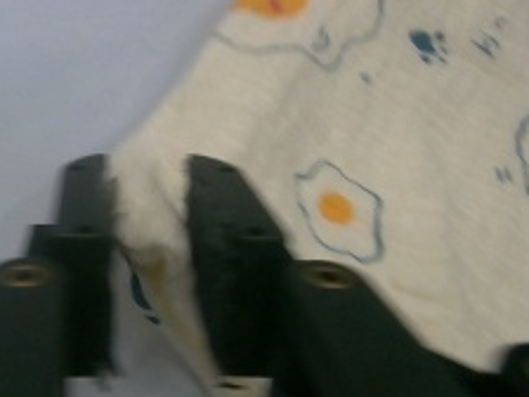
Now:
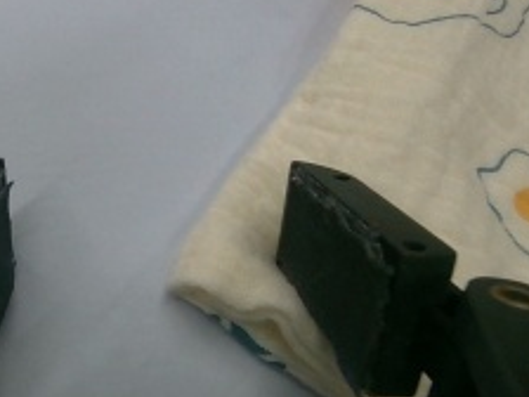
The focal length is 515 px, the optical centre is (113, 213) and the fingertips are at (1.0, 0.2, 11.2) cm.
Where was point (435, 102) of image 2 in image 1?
[270, 118]
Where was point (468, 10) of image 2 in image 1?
[299, 44]
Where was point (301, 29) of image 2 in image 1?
[168, 63]
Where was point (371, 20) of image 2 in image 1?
[225, 46]
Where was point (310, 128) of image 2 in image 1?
[177, 133]
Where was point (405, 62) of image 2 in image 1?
[249, 82]
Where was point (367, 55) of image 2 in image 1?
[221, 74]
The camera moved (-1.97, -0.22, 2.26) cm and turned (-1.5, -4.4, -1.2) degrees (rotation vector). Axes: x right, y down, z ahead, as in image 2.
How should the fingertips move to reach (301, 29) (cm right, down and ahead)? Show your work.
In image 1: (168, 63)
Lens distortion: small
Corrected for the turn = (168, 63) rotated by (1.5, 4.4, 1.2) degrees = (212, 48)
Disparity in x = 212 - 301 = -89 px
Pixels from centre = 212 - 113 = 99 px
Depth = (focal length * move right - pixels from centre * move ahead) / disparity = (515 * (-1.97) - 99 * 2.26) / (-89) = (-1014.55 - 223.74) / (-89) = -1238.29 / (-89) = 13.9 cm
Right of the camera = (x - centre x) * depth / focal length = (301 - 113) * 13.9 / 515 = 5.1 cm
Down from the camera = (y - centre y) * depth / focal length = (29 - 213) * 13.9 / 515 = -5.0 cm
Offset = (right, down, depth) - fingertips = (5.1, -5.0, 13.9) - (1.0, 0.2, 11.2) = (4.1, -5.2, 2.7) cm
Is that point where the fingertips would close? no
